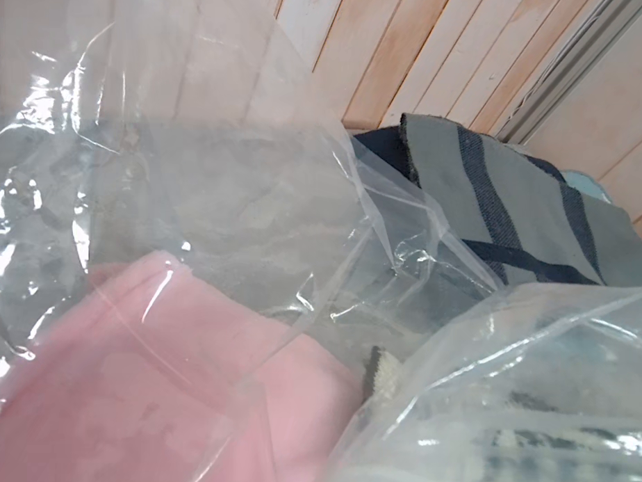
[request] The spot at pixel 543,76 is it farther from camera than the spot at pixel 284,6? (yes/no)
[reply] yes
[request] Let me check the distance from the spot at pixel 284,6 to the spot at pixel 543,76. Measure in centimeters. Round it. Leave out the unit.
[reply] 44
[request] Using depth, how far is the spot at pixel 463,28 from the spot at pixel 535,199? Measure in centimeters. Round it. Leave out the unit.
[reply] 21
[request] Compute the depth of the spot at pixel 587,3 in camera coordinates. Measure in centimeters. Round it. Leave out the unit.
[reply] 62
